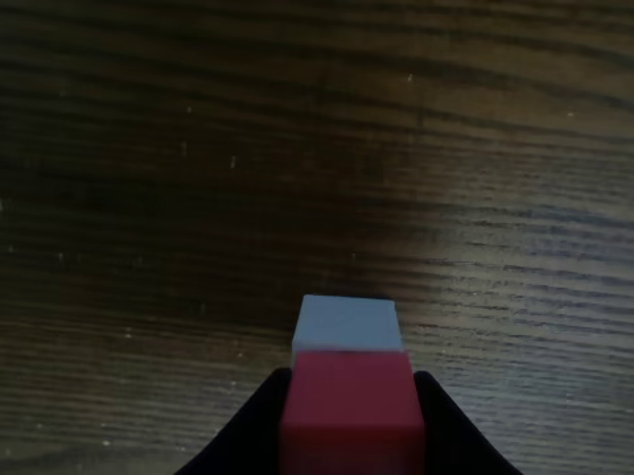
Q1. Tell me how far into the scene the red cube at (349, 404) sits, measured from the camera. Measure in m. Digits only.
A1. 0.079

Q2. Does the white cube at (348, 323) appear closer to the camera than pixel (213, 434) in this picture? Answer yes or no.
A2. no

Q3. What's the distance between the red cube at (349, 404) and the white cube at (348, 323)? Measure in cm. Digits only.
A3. 3.0

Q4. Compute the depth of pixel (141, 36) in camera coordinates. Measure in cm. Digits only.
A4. 10.8

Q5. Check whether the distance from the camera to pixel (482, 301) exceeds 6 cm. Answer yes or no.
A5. yes

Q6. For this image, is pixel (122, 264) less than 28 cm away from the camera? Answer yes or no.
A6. yes

